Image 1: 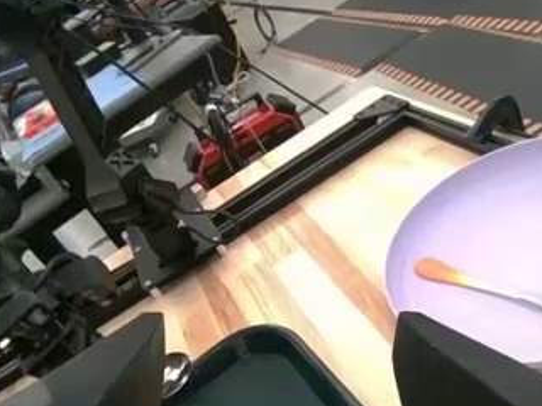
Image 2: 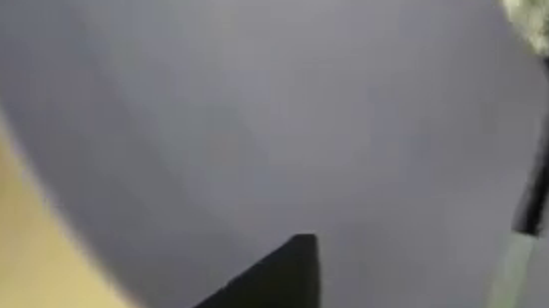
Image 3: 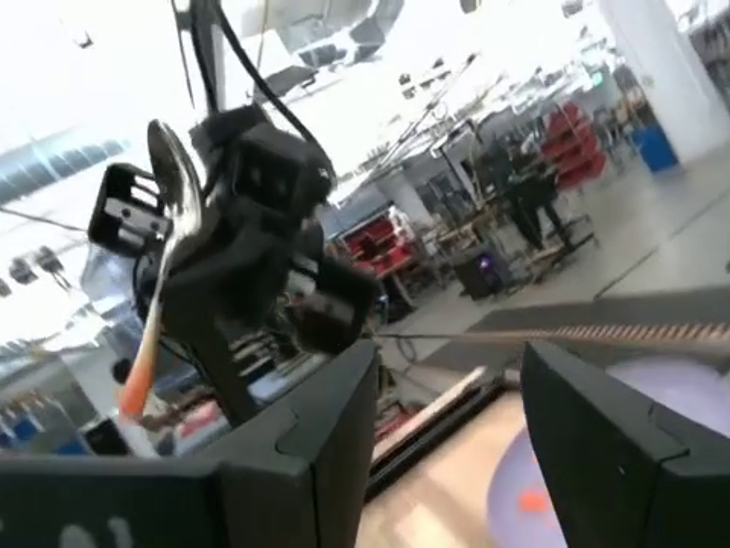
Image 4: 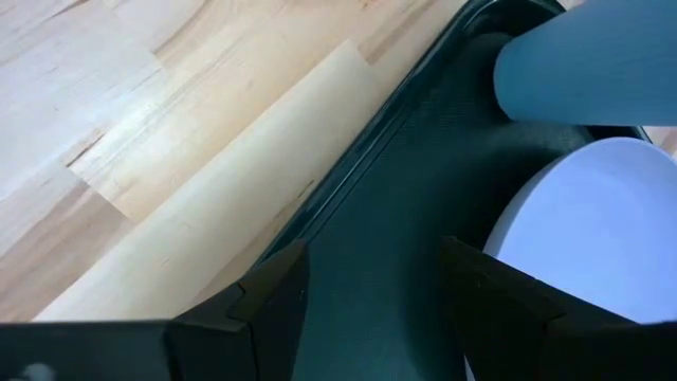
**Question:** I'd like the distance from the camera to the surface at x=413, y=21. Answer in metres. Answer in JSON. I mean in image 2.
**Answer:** {"answer_m": 0.13}

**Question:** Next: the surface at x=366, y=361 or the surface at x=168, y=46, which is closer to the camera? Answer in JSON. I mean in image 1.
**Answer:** {"answer": "surface at x=366, y=361"}

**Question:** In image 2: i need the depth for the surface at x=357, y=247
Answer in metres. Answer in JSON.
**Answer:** {"answer_m": 0.15}

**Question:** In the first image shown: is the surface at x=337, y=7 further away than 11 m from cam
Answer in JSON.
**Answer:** {"answer": false}

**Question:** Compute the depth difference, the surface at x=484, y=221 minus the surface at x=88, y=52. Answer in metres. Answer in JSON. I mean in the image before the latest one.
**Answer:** {"answer_m": 1.77}

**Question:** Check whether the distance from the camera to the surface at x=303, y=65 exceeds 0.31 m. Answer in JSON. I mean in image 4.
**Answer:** {"answer": false}

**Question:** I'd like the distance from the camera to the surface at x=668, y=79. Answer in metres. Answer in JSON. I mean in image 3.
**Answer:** {"answer_m": 4.65}

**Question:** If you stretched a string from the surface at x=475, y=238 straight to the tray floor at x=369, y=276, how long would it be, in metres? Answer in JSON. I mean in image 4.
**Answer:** {"answer_m": 0.08}

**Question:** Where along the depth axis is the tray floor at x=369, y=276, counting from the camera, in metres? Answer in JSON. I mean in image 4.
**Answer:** {"answer_m": 0.20}

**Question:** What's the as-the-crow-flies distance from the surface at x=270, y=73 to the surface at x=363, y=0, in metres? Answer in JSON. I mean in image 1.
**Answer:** {"answer_m": 1.08}

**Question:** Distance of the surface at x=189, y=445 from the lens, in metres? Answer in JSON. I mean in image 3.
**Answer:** {"answer_m": 1.09}

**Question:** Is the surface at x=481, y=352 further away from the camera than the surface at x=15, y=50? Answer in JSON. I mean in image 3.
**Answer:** {"answer": true}

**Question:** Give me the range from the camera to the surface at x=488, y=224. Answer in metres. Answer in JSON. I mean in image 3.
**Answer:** {"answer_m": 5.21}

